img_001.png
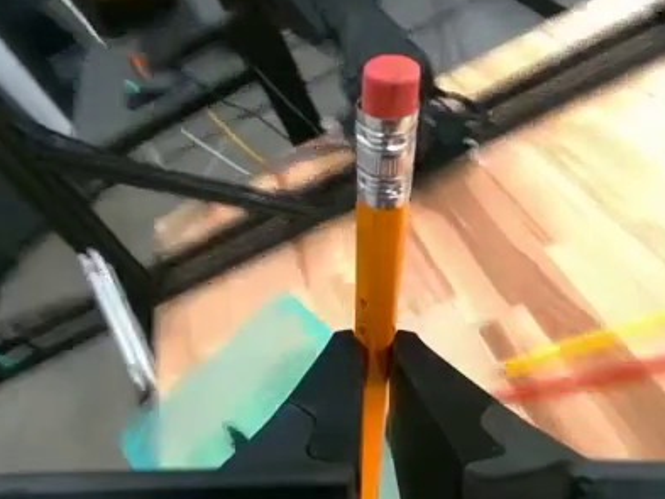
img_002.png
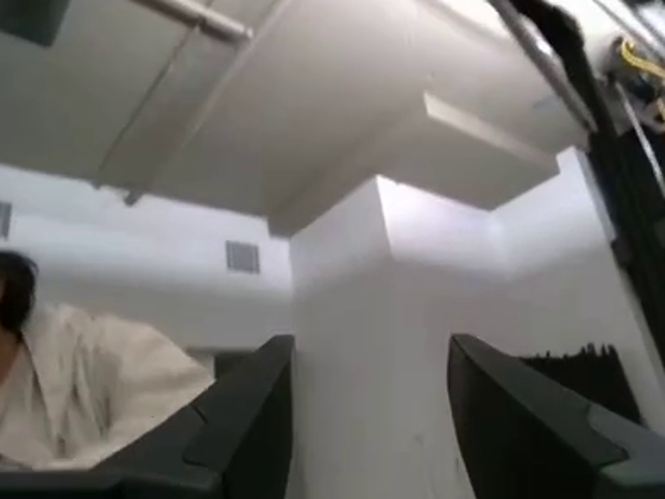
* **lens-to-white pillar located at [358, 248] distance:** 389.2 cm.
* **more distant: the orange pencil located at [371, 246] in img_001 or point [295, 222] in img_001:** Point [295, 222] in img_001.
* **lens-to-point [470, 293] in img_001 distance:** 49.8 cm.
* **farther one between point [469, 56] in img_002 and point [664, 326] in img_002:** Point [469, 56] in img_002.
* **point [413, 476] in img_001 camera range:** 7.8 cm.
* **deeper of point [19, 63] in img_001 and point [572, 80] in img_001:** Point [19, 63] in img_001.
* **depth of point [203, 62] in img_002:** 274.1 cm.
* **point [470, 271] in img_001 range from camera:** 51.5 cm.
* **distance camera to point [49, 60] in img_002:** 261.4 cm.
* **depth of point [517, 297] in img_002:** 389.8 cm.
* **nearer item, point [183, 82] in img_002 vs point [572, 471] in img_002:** Point [572, 471] in img_002.
